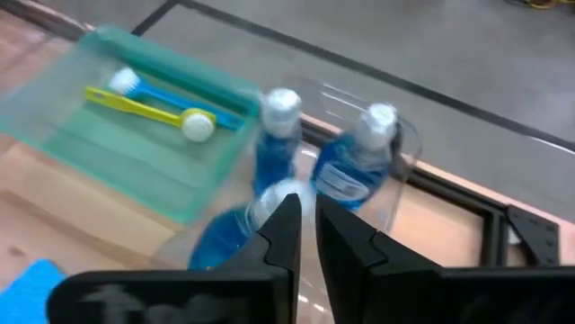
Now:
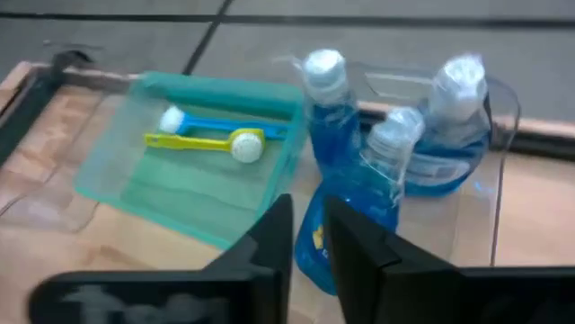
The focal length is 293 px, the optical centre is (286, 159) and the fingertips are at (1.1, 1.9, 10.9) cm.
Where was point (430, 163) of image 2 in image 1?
[342, 179]
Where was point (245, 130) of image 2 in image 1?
[199, 111]
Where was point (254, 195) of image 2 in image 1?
[197, 174]
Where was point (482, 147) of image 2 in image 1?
[381, 176]
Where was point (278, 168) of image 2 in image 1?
[227, 156]
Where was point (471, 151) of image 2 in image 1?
[371, 178]
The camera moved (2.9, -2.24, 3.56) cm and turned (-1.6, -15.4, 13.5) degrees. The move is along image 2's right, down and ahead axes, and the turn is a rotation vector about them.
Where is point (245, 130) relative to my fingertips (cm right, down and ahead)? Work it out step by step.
Same point in image 1: (199, 111)
Lens distortion: small
Without the rotation = (199, 111) rotated by (1.6, 15.4, -13.5) degrees = (270, 117)
Disparity in x = 270 - 245 = 25 px
Pixels from centre = 270 - 286 = -16 px
Depth = (focal length * move right - pixels from centre * move ahead) / disparity = (293 * 2.9 - (-16) * 3.56) / 25 = (849.7 - (-56.96)) / 25 = 906.66 / 25 = 36.3 cm
Right of the camera = (x - centre x) * depth / focal length = (245 - 286) * 36.3 / 293 = -5.1 cm
Down from the camera = (y - centre y) * depth / focal length = (130 - 159) * 36.3 / 293 = -3.6 cm
From the fingertips = (right, down, depth) - fingertips = (-5.1, -3.6, 36.3) - (1.1, 1.9, 10.9) = (-6.2, -5.5, 25.4) cm
Would the fingertips close on that exact spot? no
